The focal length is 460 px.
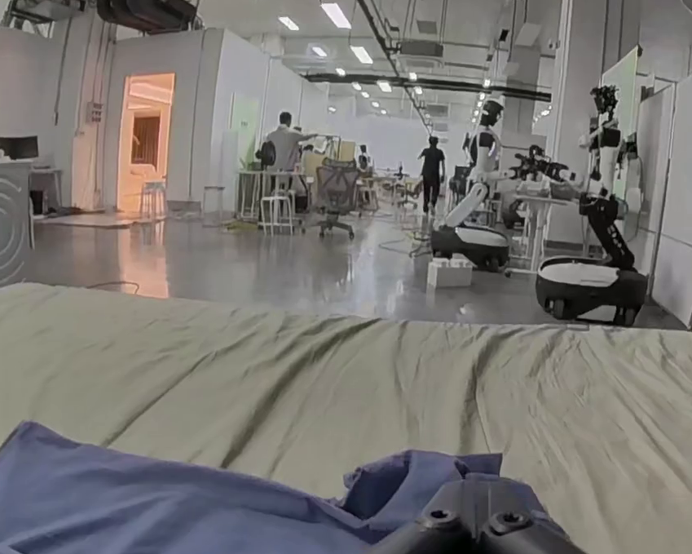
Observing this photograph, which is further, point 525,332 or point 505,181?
point 505,181

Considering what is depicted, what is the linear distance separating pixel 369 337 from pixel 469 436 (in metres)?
0.395

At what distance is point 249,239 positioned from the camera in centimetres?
541.4

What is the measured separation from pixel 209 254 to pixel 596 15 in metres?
5.578

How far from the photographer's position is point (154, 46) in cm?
690.7

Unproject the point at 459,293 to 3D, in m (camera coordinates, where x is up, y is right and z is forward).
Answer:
(-0.120, 0.828, 3.332)

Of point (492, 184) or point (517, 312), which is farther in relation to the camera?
point (492, 184)

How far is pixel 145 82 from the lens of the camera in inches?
280.96

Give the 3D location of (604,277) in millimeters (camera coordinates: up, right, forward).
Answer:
(6, 1558, 2504)

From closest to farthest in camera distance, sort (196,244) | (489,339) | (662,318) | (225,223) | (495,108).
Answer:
(489,339), (662,318), (495,108), (196,244), (225,223)

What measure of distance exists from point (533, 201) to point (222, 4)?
631.3 centimetres

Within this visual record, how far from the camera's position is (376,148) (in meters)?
6.866

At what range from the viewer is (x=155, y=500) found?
0.423m

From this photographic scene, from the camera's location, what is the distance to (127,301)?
1119 millimetres

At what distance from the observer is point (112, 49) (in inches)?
272.87

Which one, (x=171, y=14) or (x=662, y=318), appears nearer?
(x=662, y=318)

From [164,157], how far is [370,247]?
4282mm

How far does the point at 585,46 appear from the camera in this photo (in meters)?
4.986

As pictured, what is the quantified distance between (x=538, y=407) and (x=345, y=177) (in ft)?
15.931

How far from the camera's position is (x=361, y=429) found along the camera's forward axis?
0.582m

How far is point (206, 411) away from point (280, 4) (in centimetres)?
816.9

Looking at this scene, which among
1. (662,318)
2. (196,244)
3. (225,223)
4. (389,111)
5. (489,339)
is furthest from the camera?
(389,111)

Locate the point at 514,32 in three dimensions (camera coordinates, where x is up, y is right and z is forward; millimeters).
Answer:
(3942, 2451, 6357)
